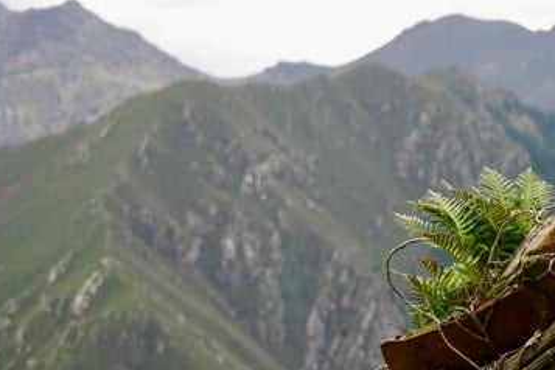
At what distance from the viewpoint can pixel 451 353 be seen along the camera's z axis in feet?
20.6

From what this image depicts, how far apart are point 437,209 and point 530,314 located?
3.71 ft

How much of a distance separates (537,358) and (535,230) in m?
0.75

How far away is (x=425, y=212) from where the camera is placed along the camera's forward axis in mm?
6962

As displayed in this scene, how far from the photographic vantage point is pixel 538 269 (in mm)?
5778

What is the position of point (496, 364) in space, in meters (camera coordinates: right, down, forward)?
(1.12, 0.92, 5.84)

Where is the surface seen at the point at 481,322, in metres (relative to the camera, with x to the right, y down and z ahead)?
(1.08, 0.73, 6.04)

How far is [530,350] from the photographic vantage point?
5.64 m

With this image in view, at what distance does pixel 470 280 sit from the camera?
6.51 m

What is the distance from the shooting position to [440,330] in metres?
6.14

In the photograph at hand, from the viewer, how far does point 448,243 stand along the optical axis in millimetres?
6634

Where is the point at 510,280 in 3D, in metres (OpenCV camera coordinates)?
(1.21, 0.50, 5.92)

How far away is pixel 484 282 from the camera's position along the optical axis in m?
6.31

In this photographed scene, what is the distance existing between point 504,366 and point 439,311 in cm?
88

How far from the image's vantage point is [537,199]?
671cm

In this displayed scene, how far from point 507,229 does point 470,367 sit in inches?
34.3
